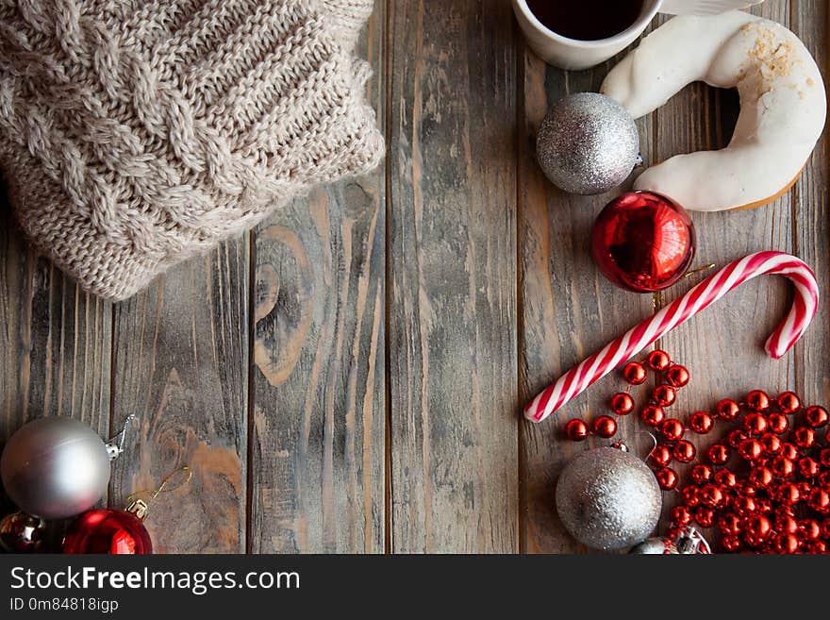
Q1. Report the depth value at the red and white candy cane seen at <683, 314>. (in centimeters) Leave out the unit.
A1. 65.7

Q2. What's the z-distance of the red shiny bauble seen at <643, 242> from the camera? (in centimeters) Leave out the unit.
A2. 63.2

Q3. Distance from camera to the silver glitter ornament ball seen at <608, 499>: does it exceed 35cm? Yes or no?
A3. yes

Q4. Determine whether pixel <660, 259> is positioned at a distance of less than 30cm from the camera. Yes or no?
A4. no

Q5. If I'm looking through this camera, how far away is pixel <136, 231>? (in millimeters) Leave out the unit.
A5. 588

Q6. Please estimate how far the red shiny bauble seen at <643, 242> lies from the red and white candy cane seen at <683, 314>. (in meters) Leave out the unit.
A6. 0.054

